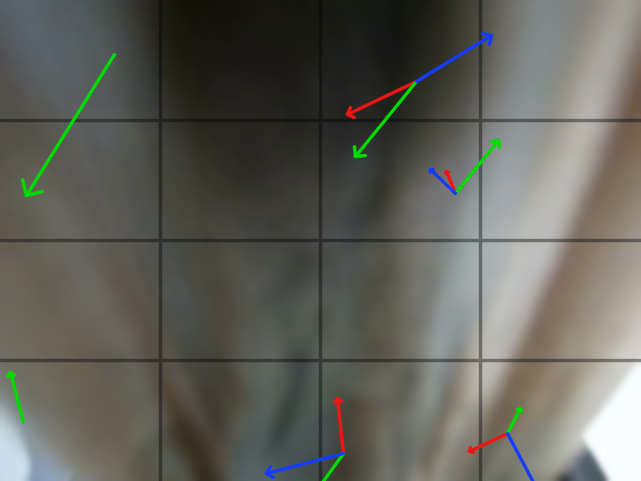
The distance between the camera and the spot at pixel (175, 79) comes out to 5.1in.
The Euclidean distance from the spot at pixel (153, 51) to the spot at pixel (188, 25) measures 0.8in.
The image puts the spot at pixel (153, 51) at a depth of 4.9in.
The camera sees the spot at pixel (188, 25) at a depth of 4.7in.
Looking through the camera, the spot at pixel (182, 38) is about 4.8in away.
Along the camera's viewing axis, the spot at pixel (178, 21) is 4.6in out.
